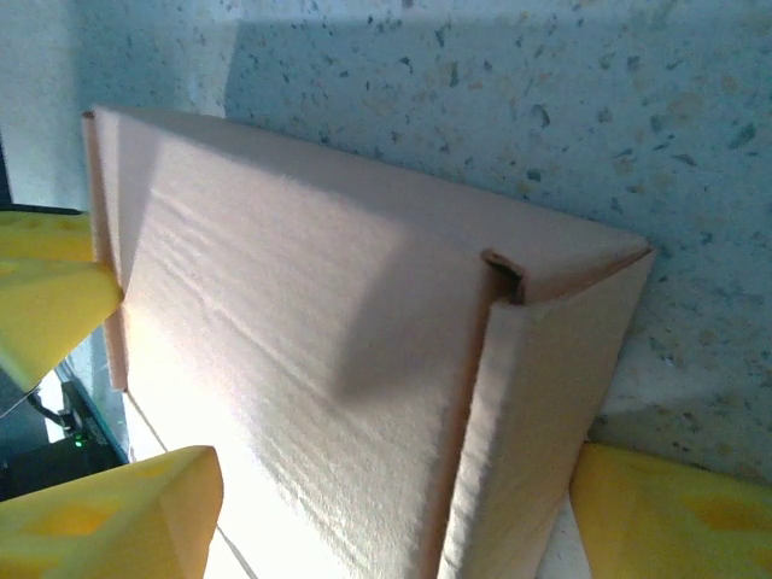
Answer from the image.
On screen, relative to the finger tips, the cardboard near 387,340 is higher.
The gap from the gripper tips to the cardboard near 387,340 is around 3.4 cm.
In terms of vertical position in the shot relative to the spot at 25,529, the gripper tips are further up.
